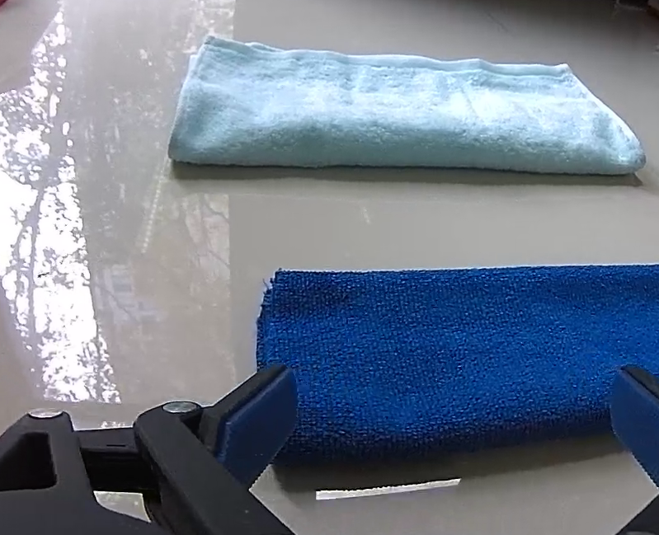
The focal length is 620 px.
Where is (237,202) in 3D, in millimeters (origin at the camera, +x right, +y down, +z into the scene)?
(-50, -34, 332)

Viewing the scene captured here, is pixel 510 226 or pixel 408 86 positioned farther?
pixel 408 86

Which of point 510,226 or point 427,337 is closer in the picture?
point 427,337

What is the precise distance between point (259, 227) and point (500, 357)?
0.142 metres

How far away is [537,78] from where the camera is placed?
0.467m

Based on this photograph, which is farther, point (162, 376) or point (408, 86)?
point (408, 86)

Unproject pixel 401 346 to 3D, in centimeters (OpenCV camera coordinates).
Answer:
(2.7, 3.1, 23.8)

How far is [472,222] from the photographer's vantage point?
335mm

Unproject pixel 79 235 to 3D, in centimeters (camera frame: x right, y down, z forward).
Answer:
(-12.8, -1.4, 29.7)

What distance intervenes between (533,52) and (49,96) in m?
0.470

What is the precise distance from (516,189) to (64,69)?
1.205 feet

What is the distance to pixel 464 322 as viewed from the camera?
9.82 inches

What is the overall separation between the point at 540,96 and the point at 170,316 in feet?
1.097

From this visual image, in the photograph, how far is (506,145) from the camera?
368 mm

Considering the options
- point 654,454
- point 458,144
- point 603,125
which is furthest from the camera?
point 603,125

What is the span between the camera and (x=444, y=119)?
0.371m

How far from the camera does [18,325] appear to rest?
0.247 meters

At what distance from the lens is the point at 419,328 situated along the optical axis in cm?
24.6

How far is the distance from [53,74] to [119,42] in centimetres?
8.5

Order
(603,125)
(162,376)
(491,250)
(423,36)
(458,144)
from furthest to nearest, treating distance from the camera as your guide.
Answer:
(423,36) > (603,125) > (458,144) > (491,250) > (162,376)

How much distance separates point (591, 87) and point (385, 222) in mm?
330

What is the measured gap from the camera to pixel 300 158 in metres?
0.356

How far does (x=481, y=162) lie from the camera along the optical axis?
0.372 metres
